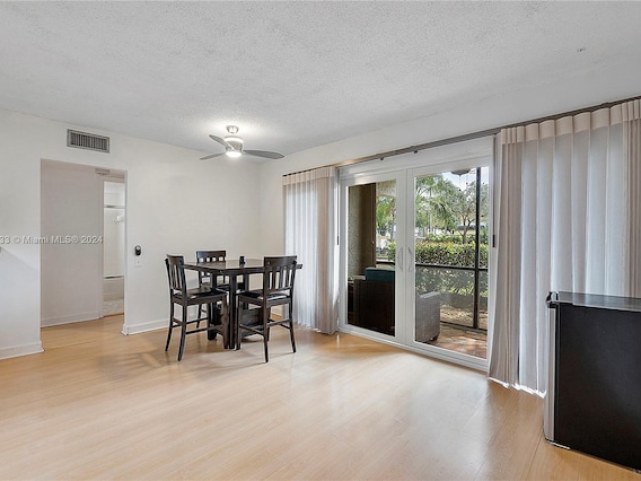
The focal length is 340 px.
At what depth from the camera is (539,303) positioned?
2.60 meters

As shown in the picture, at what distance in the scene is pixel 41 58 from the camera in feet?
7.64

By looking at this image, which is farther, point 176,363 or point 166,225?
point 166,225

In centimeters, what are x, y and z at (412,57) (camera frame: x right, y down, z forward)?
(62, -125, 228)

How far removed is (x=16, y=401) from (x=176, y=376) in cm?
108

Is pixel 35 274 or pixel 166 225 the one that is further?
pixel 166 225

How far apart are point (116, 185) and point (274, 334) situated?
5009mm

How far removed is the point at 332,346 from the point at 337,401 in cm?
129

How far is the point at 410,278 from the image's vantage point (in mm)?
3635

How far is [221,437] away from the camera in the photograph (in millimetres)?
2040

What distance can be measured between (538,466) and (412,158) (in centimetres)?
275

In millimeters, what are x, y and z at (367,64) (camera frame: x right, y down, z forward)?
(332, -1249, 2390)

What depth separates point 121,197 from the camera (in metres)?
6.93

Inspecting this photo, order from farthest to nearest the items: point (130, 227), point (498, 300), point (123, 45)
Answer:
point (130, 227)
point (498, 300)
point (123, 45)

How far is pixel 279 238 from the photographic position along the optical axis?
5.16 m

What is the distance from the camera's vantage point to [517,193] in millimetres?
2717

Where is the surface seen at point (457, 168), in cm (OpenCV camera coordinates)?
(133, -70, 327)

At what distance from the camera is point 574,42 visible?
83.0 inches

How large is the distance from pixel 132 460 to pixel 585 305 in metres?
2.71

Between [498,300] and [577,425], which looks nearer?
[577,425]

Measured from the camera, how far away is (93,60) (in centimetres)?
234

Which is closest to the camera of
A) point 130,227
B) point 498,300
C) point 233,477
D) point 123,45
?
point 233,477

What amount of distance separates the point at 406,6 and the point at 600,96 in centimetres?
169
